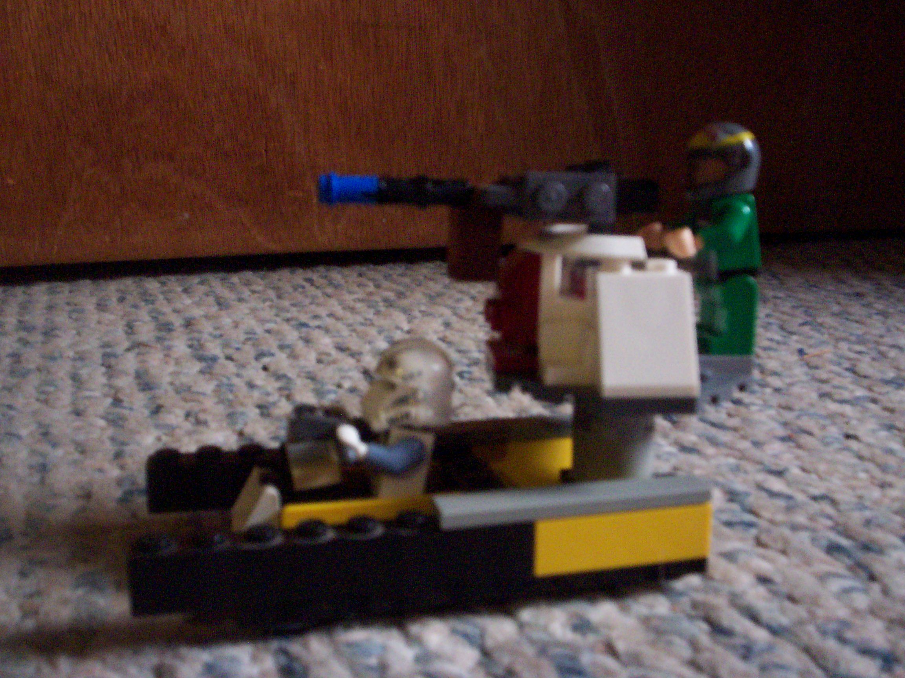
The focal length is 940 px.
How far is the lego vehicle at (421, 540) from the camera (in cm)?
17.7
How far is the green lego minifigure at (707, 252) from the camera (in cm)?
17.5
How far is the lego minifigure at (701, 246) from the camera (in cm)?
17.5
